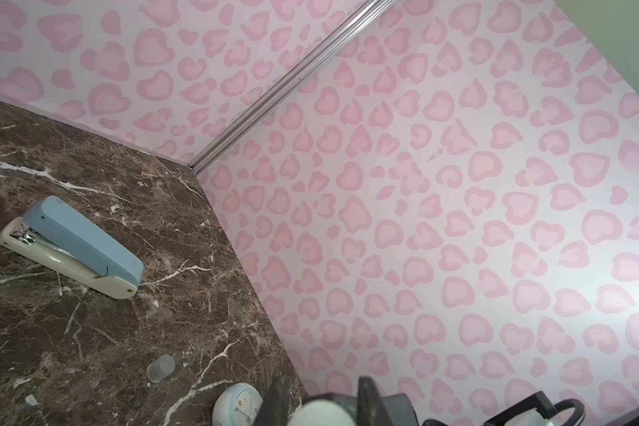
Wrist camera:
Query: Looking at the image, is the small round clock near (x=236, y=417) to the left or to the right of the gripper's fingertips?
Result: left
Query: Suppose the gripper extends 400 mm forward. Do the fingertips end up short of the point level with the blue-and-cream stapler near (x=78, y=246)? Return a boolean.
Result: false
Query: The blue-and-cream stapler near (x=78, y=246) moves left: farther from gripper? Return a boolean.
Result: true
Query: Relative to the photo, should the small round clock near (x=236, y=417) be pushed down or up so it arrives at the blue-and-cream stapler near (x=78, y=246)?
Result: up
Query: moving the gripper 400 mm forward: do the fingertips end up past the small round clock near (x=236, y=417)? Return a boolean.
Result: true
